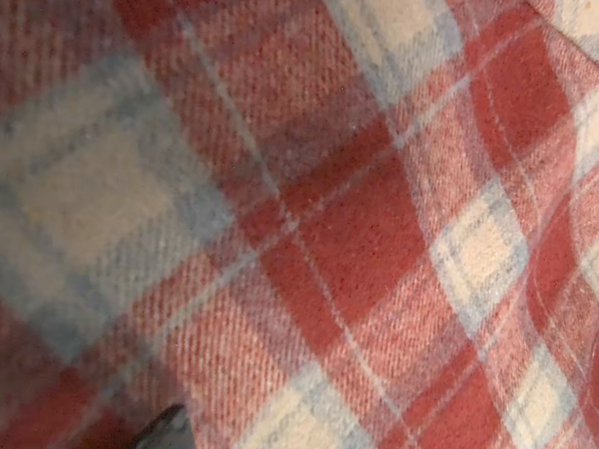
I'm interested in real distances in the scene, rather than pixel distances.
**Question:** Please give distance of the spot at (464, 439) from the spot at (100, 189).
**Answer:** About 158 mm, straight-line.

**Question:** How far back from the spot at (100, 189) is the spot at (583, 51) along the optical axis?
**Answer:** 66 mm behind.

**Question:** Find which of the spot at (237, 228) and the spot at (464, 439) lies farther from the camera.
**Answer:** The farther one is the spot at (464, 439).

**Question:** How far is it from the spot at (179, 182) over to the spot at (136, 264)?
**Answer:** Roughly 18 mm.

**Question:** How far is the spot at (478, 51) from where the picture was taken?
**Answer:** It's 134 mm away.

